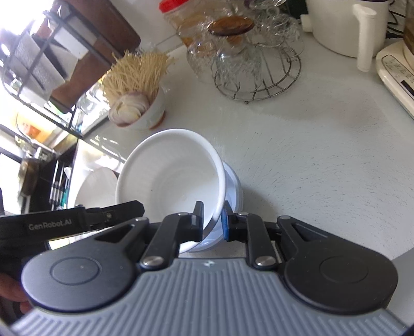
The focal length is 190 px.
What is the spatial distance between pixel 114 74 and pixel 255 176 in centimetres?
32.9

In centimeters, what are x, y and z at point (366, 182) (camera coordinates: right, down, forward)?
(19.8, 2.9, 17.9)

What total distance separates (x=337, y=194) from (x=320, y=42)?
30.1 centimetres

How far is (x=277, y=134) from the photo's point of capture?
0.858 ft

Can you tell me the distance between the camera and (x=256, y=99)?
29.5cm

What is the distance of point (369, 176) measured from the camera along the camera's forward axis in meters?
0.18

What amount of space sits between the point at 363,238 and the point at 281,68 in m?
0.30

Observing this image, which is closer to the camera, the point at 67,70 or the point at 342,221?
the point at 342,221

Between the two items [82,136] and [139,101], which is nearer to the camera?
[139,101]

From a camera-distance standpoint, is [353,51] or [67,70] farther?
[67,70]

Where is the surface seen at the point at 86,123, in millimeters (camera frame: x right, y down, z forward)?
(-414, -119, 536)

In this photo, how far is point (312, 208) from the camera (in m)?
0.20

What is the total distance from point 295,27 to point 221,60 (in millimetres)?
141

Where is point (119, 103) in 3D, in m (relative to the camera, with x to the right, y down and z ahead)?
(-0.158, -0.098, 0.301)

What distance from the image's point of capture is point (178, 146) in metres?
0.17

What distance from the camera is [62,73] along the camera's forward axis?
1.105 ft

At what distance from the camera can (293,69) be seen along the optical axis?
28.8 centimetres

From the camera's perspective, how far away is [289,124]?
259 mm

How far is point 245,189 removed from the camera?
0.25 meters

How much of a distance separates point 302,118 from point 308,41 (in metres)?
0.20

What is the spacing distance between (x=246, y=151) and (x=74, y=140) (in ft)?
2.16

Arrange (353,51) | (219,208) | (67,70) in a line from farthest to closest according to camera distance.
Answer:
(67,70)
(353,51)
(219,208)

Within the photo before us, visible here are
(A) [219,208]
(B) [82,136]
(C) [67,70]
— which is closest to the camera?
(A) [219,208]
